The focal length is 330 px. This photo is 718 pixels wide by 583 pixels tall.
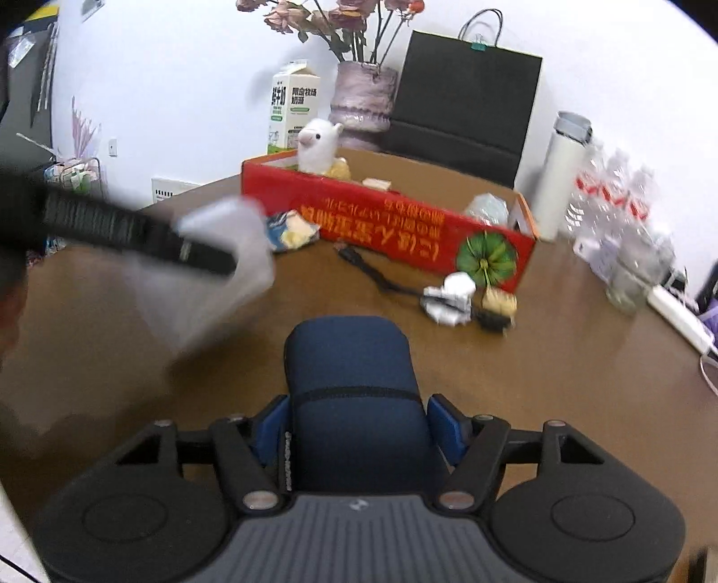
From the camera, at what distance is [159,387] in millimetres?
170

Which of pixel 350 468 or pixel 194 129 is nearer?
pixel 350 468

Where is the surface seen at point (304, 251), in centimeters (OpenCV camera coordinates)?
(-5.6, -7.1, 32.4)

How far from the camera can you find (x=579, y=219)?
0.538 meters

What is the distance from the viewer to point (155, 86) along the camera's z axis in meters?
0.799

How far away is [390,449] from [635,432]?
0.226m

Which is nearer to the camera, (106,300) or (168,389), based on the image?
(168,389)

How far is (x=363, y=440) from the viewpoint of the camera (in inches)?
4.22

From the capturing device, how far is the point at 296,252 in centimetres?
31.9

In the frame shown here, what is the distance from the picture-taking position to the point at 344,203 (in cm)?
31.2

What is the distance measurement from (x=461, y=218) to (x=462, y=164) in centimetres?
33.1

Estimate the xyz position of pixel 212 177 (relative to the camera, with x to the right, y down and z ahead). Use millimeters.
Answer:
(-477, -465, 922)

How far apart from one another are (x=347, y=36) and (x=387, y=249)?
0.487 metres

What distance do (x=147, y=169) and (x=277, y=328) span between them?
50.25 inches

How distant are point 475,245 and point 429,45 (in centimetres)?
45.5

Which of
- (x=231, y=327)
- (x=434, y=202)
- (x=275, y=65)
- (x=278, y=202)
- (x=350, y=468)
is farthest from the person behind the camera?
(x=275, y=65)

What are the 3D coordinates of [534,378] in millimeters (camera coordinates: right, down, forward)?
(129, 42, 224)

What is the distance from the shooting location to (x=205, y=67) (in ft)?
2.331

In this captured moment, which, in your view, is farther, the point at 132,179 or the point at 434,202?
the point at 132,179

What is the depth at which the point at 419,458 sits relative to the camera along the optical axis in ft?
0.353

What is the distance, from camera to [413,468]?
105 millimetres

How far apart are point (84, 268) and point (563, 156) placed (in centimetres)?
66.7

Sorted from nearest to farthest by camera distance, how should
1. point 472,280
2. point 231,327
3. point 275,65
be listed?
point 231,327, point 472,280, point 275,65
